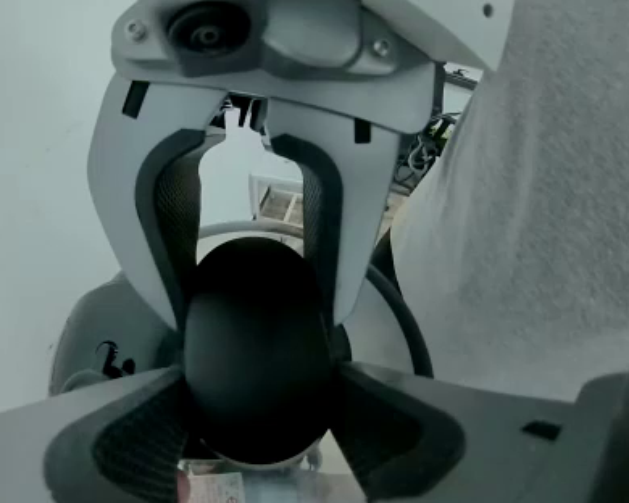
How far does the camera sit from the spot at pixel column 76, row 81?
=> 0.238 m.
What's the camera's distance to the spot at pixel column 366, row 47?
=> 0.070 m, roughly.
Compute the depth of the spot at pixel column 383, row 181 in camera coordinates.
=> The camera is 0.107 m from the spot at pixel column 383, row 181.
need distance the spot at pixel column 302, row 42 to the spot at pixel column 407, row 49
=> Roughly 0.046 m.
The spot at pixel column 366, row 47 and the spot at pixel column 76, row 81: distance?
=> Roughly 0.508 m.
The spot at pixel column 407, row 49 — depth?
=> 0.079 m from the camera.
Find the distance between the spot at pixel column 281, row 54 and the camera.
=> Close to 0.063 m.
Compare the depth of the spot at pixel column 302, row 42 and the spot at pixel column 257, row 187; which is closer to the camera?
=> Going with the spot at pixel column 302, row 42.
